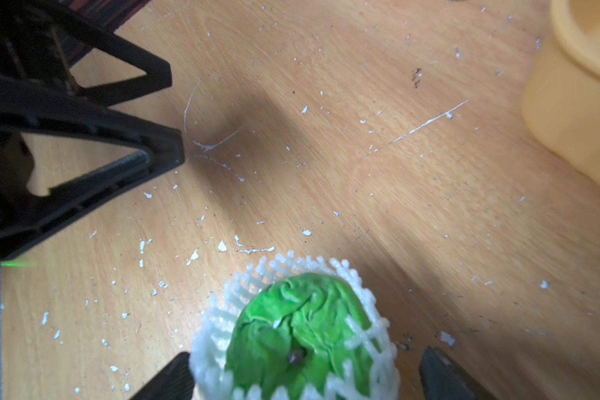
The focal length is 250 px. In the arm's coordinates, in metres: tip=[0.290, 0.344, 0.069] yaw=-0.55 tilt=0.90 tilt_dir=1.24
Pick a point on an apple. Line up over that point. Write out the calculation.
Apple: pixel (289, 328)
Spot straight below the gripper: (305, 362)
Offset right in the image ≈ -0.004 m
Offset up in the image ≈ 0.012 m
Image right, in the arm's axes = (cos(yaw), sin(yaw)) = (cos(-0.55), sin(-0.55)) = (0.853, -0.523)
Image up, in the arm's axes = (-sin(yaw), cos(yaw)) = (0.523, 0.853)
Move = offset right × image right + offset up × image up = -0.004 × (0.853, -0.523) + 0.012 × (0.523, 0.853) = (0.003, 0.012) m
New position = tip + move = (0.290, 0.344) + (0.003, 0.012) = (0.293, 0.356) m
Distance to move = √(0.003² + 0.012²) = 0.012 m
Lined up before the move (within 0.02 m)? 0.012 < 0.02, so yes
